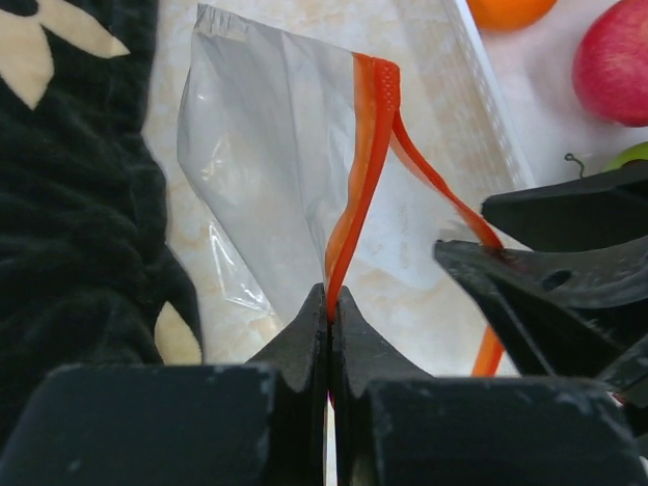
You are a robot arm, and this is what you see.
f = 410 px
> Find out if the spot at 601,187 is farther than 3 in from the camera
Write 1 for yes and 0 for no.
1
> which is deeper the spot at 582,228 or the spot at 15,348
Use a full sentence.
Depth comparison of the spot at 582,228 and the spot at 15,348: the farther is the spot at 15,348.
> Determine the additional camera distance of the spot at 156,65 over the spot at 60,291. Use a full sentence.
Behind the spot at 60,291, at a greater camera distance, sits the spot at 156,65, by 4.1 in.
